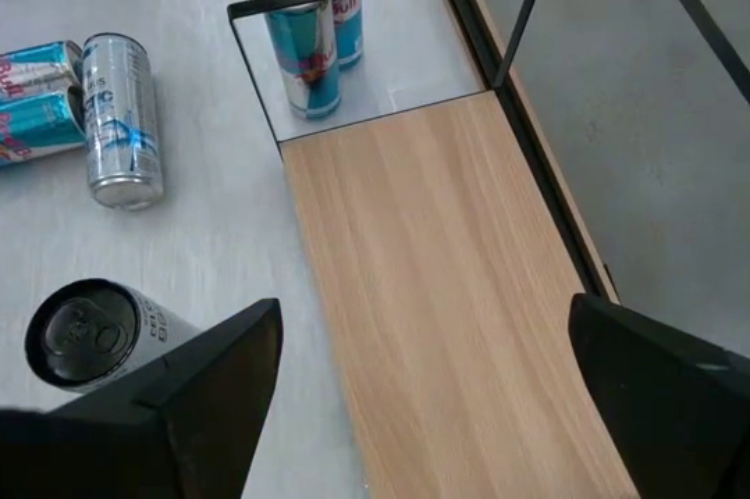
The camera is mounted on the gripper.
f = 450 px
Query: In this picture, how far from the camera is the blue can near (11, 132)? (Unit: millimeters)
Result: 382 millimeters, roughly.
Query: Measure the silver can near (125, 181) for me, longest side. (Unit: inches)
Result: I'd say 6 inches.
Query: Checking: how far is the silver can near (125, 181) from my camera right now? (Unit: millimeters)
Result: Somewhere near 370 millimeters.
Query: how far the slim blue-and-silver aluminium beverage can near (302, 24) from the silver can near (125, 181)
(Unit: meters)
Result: I get 0.19 meters.
